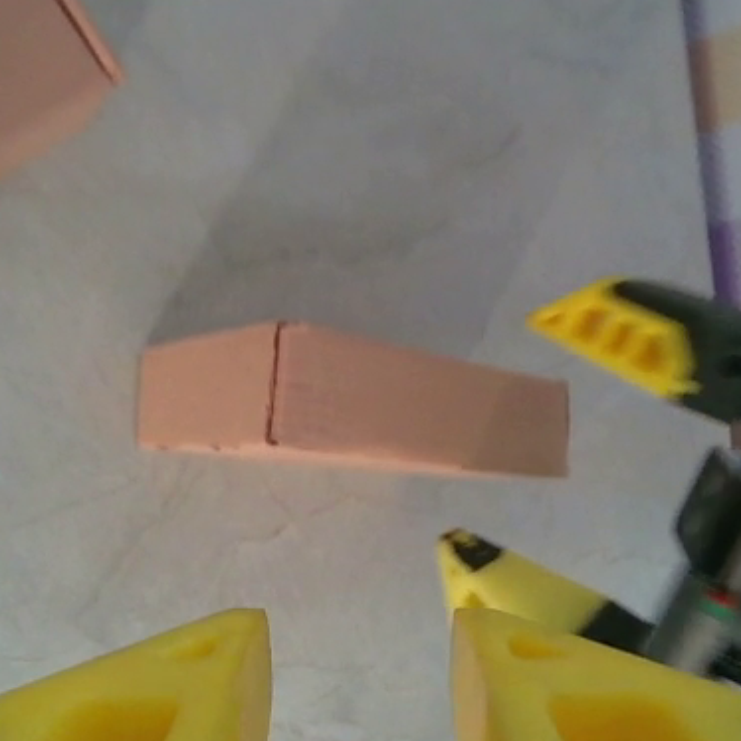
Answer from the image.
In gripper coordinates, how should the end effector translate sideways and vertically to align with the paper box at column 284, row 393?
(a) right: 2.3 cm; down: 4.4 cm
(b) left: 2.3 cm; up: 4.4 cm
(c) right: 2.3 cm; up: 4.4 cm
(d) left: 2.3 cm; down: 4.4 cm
(d)
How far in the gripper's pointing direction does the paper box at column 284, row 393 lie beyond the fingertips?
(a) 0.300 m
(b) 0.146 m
(b)
